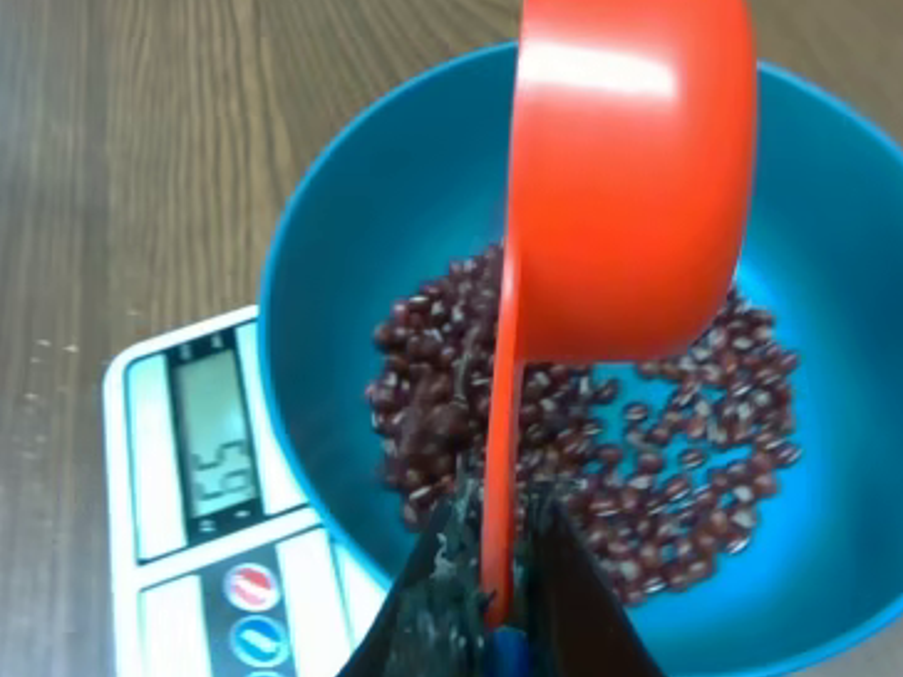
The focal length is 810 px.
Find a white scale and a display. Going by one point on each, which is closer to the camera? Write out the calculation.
White scale: pixel (244, 596), depth: about 21.9 cm
Display: pixel (217, 452), depth: about 24.5 cm
Comparison: 21.9 < 24.5
Answer: white scale
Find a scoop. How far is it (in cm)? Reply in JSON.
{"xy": [631, 167], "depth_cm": 9.4}
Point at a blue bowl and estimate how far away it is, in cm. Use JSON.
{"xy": [862, 266], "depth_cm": 22.1}
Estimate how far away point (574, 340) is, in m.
0.107
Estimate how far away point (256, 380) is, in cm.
25.5
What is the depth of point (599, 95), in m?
0.094
